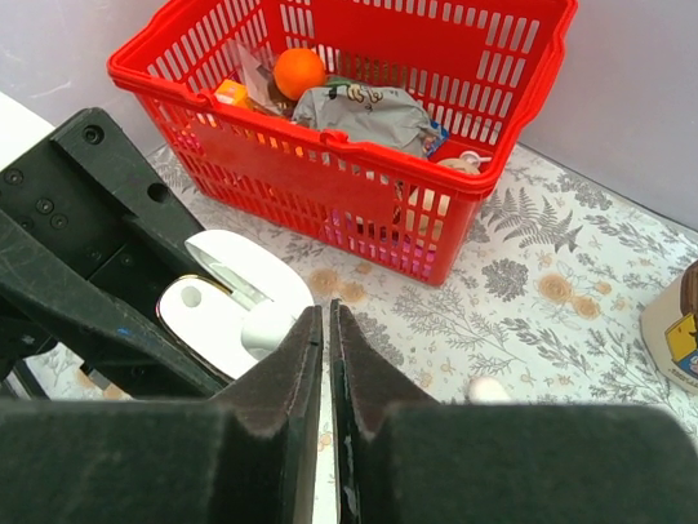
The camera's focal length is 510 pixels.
How much distance lies between the spot at 550,327 and the spot at 512,69, point to point? I need it in m.

0.329

The spot at 435,351 or the spot at 432,167, farther from camera?

spot at 435,351

Camera-to-spot at 512,69 range? I need it in m.

0.652

Give me the depth of the spot at 179,253. I need it in m.

0.187

Is the camera closer to the spot at 213,372 than to the spot at 36,331?

Yes

